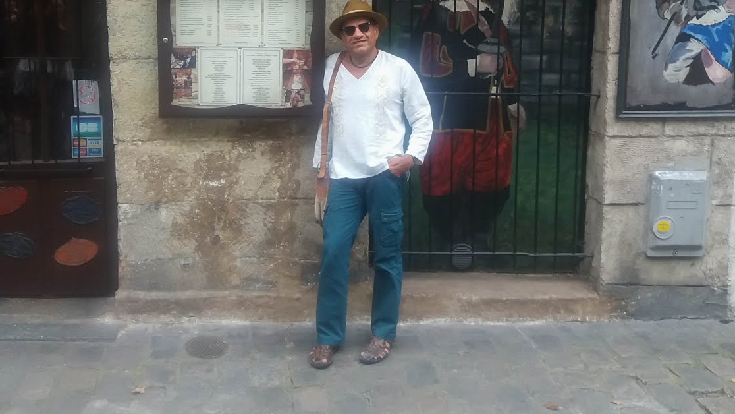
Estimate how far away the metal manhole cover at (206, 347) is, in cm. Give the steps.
Endpoints: (184, 346), (228, 346)
Real size ≈ 23.9 cm
Apparent size = 228 - 184 = 44 px
Focal length ≈ 790 px
Distance from the camera = focal length × real size / apparent size = 790 × 23.9 / 44 = 429.1 cm
